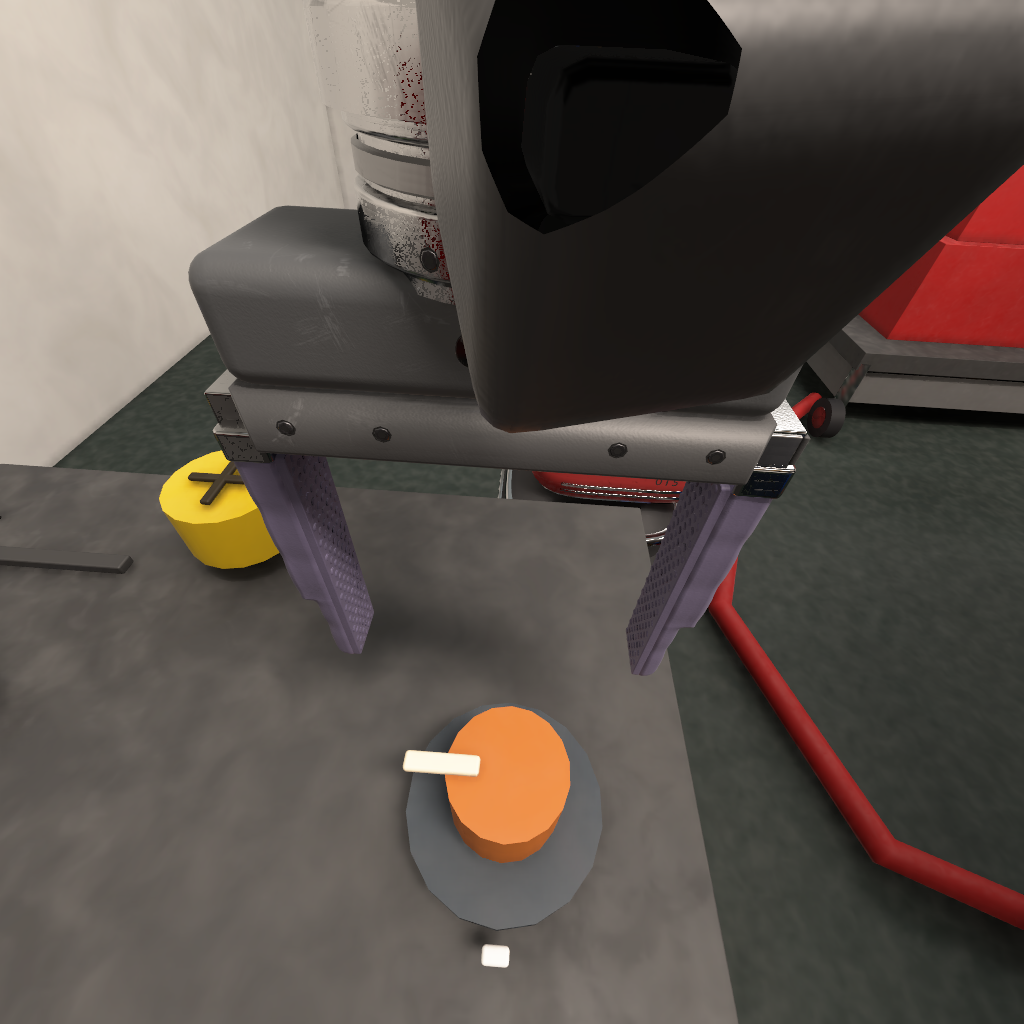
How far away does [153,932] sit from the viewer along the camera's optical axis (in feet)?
0.853

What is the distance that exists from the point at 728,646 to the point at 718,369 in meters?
1.576

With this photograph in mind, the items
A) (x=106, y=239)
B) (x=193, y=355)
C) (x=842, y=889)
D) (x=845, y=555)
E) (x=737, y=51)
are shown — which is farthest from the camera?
(x=193, y=355)

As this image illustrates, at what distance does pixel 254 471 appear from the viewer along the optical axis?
0.142 m

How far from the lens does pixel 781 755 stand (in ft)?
3.918

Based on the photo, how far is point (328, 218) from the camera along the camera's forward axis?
112 mm

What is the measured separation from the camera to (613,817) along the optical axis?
0.307m

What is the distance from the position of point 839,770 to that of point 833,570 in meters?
0.769

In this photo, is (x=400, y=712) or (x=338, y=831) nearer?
(x=338, y=831)

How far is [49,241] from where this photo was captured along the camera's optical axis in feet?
5.874

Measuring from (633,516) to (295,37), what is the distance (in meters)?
4.821

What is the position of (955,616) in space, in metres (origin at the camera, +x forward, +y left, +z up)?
(1.518, -1.439, -0.339)

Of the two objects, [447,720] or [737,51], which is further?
[447,720]

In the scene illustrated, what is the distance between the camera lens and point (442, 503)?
51.0 centimetres

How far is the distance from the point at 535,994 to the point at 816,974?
109.0 cm

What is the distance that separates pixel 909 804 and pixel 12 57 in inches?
140.32

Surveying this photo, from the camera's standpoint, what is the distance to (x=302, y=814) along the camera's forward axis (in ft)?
0.991

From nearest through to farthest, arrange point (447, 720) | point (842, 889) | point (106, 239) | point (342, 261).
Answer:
point (342, 261) → point (447, 720) → point (842, 889) → point (106, 239)

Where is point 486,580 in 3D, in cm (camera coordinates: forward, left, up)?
(43.9, 2.4, -6.4)

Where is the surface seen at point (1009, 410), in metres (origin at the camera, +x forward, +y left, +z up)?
(2.139, -2.275, 0.464)

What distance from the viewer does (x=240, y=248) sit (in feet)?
0.309

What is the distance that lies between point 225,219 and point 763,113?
12.093ft

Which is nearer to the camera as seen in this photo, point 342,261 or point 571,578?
point 342,261
